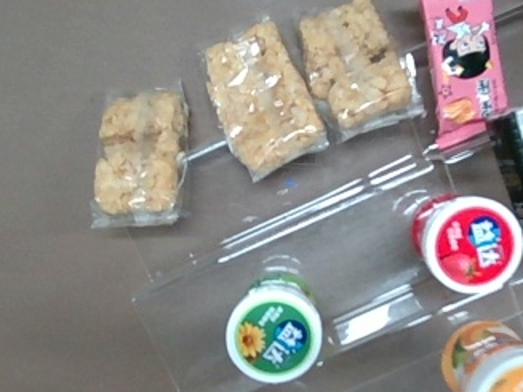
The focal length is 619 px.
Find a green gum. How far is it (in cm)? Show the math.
Position in the image: (276, 336)
Edges: (242, 372), (308, 296)
Size in pixels = √((308 − 242)² + (372 − 296)²) = 101 px
Physical size ≈ 5.9 cm
Depth = focal length × physical size / size in pixels = 619 × 5.9 / 101 = 36.2 cm
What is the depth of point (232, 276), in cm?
51.7
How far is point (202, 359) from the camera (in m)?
0.528
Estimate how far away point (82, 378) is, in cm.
52.9
